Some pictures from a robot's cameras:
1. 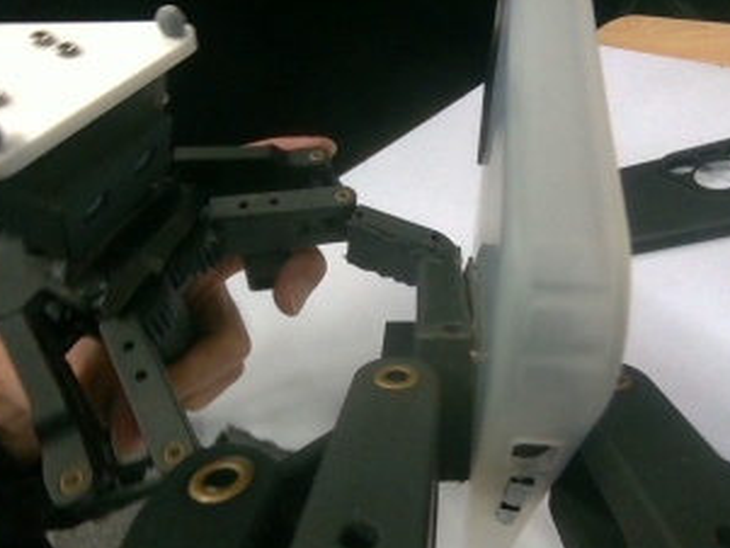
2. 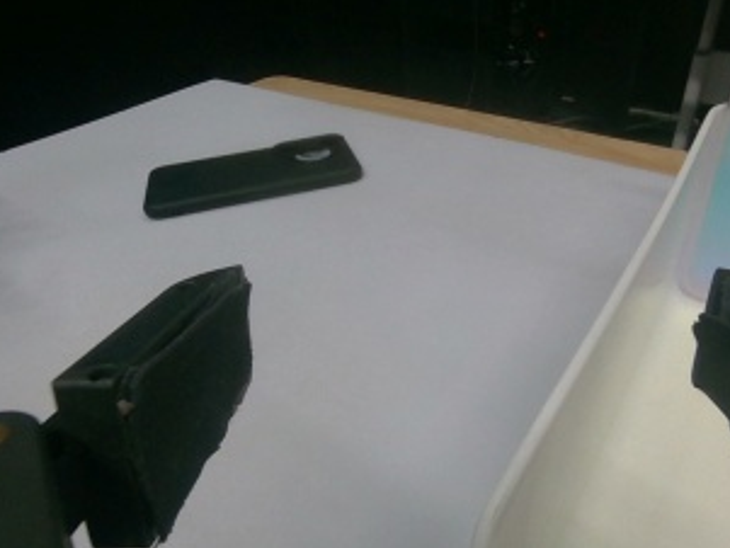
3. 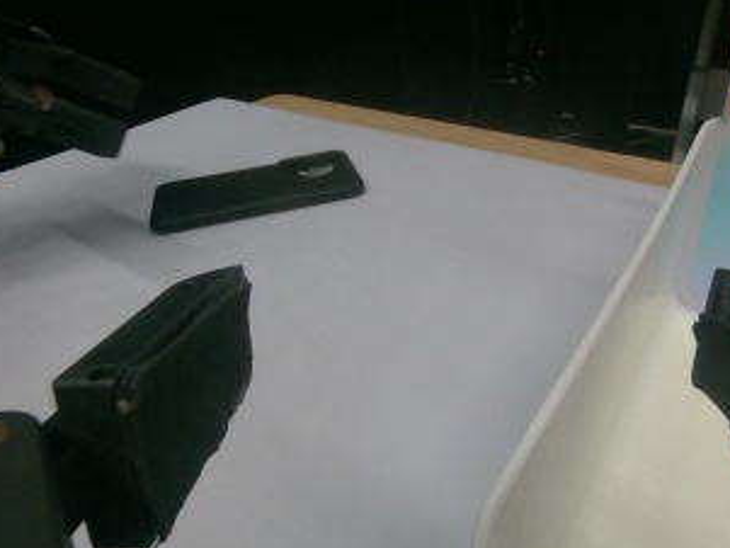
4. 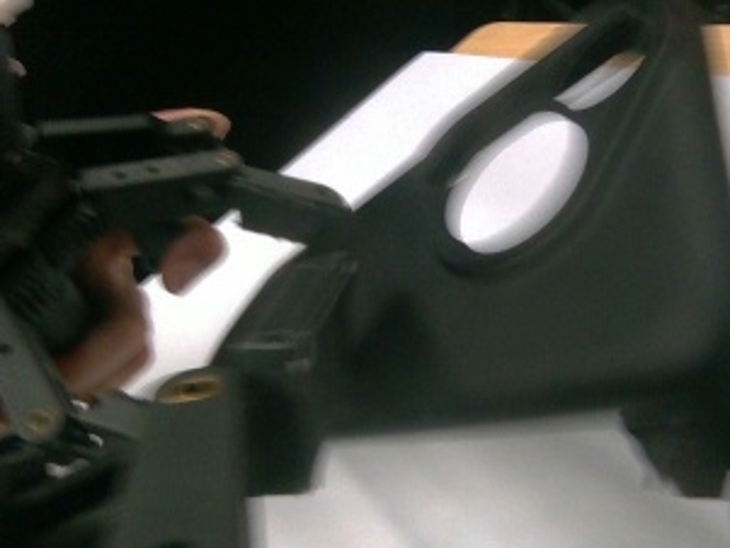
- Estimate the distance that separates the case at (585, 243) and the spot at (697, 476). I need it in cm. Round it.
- 4cm
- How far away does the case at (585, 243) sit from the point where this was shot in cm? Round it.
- 7cm
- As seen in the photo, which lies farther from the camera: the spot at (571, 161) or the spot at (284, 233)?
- The spot at (571, 161)
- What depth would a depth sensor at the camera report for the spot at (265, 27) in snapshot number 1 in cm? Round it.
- 85cm
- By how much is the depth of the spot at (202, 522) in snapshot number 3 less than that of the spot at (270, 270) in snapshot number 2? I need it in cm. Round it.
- 12cm
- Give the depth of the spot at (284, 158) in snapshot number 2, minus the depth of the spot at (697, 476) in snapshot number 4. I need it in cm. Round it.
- 37cm
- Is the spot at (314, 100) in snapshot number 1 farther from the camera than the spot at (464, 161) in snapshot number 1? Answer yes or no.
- Yes
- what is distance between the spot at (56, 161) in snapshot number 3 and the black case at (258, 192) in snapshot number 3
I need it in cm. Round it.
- 26cm
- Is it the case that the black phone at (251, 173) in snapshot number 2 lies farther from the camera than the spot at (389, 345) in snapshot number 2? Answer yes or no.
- Yes
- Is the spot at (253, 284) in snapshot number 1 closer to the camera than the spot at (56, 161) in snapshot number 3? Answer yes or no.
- Yes
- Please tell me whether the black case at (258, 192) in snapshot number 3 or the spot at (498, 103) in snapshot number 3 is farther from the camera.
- The spot at (498, 103) in snapshot number 3
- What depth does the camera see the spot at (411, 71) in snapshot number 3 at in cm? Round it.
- 157cm
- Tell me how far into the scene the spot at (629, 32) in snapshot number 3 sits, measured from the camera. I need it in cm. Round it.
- 149cm
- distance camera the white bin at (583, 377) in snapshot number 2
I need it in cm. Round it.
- 12cm
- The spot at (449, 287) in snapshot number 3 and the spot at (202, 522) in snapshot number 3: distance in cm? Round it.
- 18cm
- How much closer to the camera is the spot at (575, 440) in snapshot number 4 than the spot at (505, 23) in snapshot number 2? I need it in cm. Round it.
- 148cm
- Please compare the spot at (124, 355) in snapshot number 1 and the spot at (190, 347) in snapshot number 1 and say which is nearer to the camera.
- The spot at (124, 355) in snapshot number 1
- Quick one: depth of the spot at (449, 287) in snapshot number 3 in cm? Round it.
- 32cm
